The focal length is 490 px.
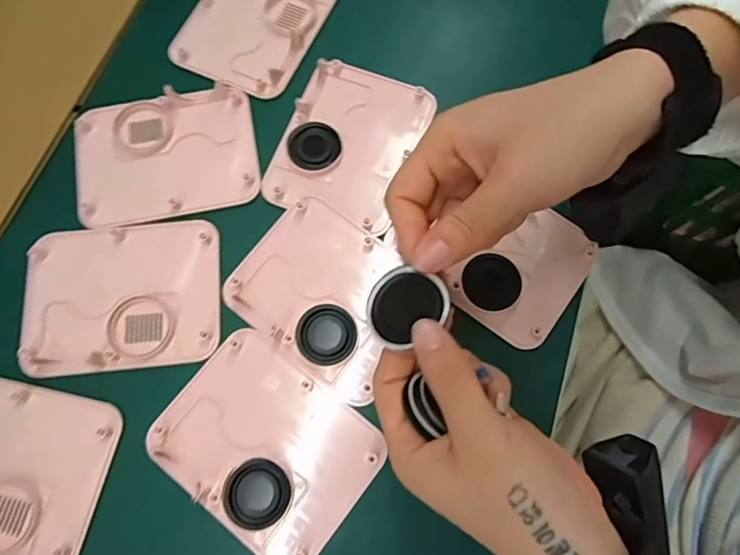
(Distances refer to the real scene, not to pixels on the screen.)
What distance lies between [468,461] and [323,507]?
0.131 m

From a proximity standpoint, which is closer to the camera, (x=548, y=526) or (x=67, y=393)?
(x=548, y=526)

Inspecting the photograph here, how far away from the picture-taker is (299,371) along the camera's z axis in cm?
31.5

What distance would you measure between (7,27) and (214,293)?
0.285m

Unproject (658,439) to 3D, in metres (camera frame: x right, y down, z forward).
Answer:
(0.224, 0.126, 0.383)

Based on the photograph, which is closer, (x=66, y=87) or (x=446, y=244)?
(x=446, y=244)

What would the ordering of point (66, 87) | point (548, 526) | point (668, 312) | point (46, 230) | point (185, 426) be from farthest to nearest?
point (668, 312)
point (66, 87)
point (46, 230)
point (185, 426)
point (548, 526)

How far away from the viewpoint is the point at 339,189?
0.349m

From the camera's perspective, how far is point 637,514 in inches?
9.12

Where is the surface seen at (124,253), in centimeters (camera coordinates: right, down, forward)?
(-16.7, -1.7, 33.7)

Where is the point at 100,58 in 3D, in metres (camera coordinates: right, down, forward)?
(-0.211, -0.171, 0.385)

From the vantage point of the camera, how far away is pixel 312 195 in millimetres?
347

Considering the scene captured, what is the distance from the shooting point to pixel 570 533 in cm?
18.8

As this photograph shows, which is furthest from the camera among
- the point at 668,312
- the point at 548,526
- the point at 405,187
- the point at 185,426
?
the point at 668,312

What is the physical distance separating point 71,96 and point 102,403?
0.760 ft

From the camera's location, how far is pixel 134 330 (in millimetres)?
323

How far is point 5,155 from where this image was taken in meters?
0.359

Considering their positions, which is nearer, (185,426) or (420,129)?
(185,426)

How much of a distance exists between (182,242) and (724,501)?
0.384 m

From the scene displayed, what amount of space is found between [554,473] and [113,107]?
14.79 inches

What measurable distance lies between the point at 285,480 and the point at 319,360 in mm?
73

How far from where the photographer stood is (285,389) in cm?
31.4

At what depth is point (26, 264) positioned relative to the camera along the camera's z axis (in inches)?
13.05
